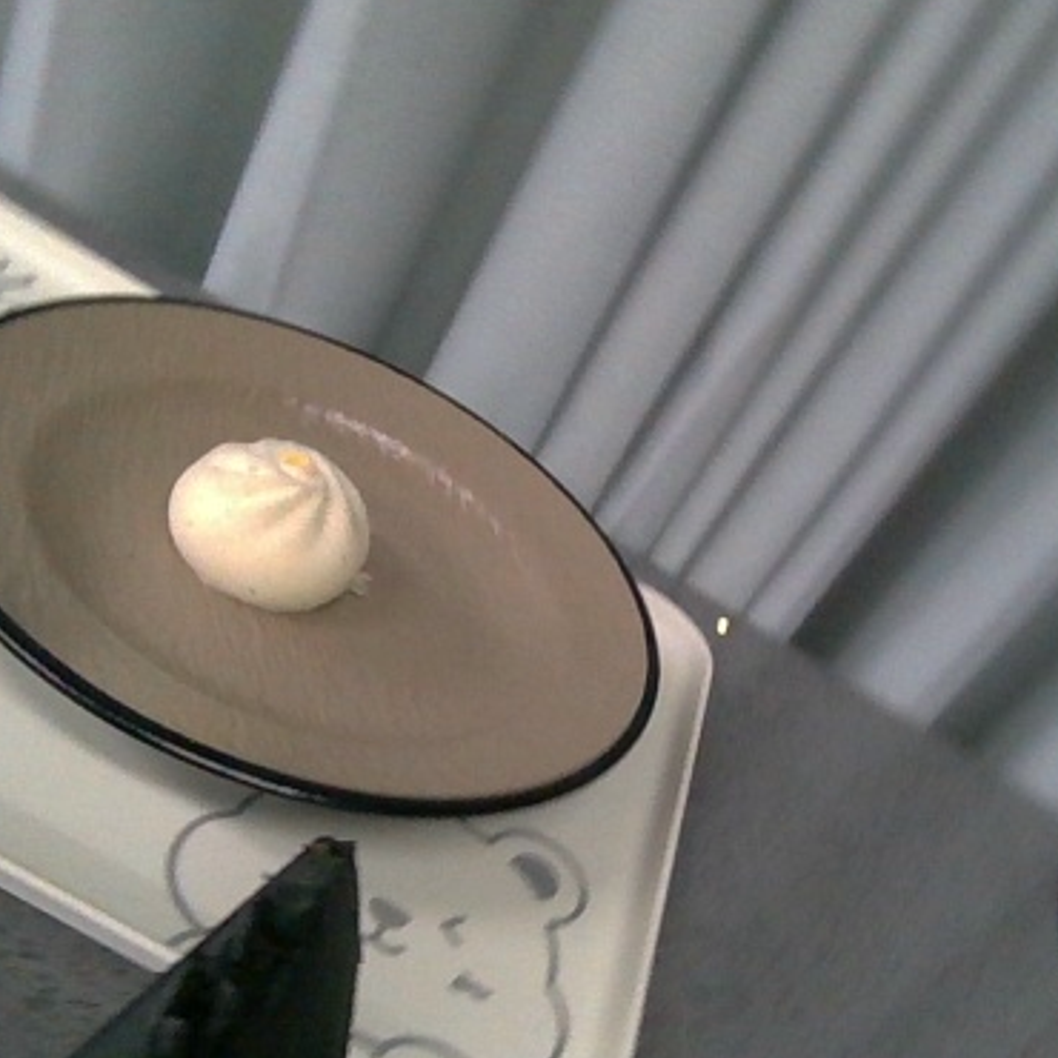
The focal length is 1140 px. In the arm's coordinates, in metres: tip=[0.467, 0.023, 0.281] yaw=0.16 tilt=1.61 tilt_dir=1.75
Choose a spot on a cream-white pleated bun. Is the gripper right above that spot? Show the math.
Cream-white pleated bun: pixel (270, 524)
Going straight down, the gripper lands: below the image
Gap right in the image ≈ -0.064 m
Gap up in the image ≈ 0.219 m
Image right, in the arm's axes = (cos(yaw), sin(yaw)) = (cos(0.16), sin(0.16)) = (0.987, 0.159)
Image up, in the arm's axes = (-sin(yaw), cos(yaw)) = (-0.159, 0.987)
Move = gap right × image right + gap up × image up = -0.064 × (0.987, 0.159) + 0.219 × (-0.159, 0.987) = (-0.098, 0.206) m
Goal = tip + move = (0.467, 0.023) + (-0.098, 0.206) = (0.369, 0.229) m
Length of the move = √((-0.098)² + 0.206²) = 0.228 m
Lined up (within 0.02 m)? 0.228 ≥ 0.02, so no
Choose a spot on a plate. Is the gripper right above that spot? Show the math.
Plate: pixel (487, 676)
Going straight down, the gripper lands: below the image
Gap right in the image ≈ 0.014 m
Gap up in the image ≈ 0.233 m
Image right, in the arm's axes = (cos(yaw), sin(yaw)) = (cos(0.16), sin(0.16)) = (0.987, 0.159)
Image up, in the arm's axes = (-sin(yaw), cos(yaw)) = (-0.159, 0.987)
Move = gap right × image right + gap up × image up = 0.014 × (0.987, 0.159) + 0.233 × (-0.159, 0.987) = (-0.023, 0.232) m
Goal = tip + move = (0.467, 0.023) + (-0.023, 0.232) = (0.444, 0.255) m
Length of the move = √((-0.023)² + 0.232²) = 0.233 m
Lined up (within 0.02 m)? 0.233 ≥ 0.02, so no
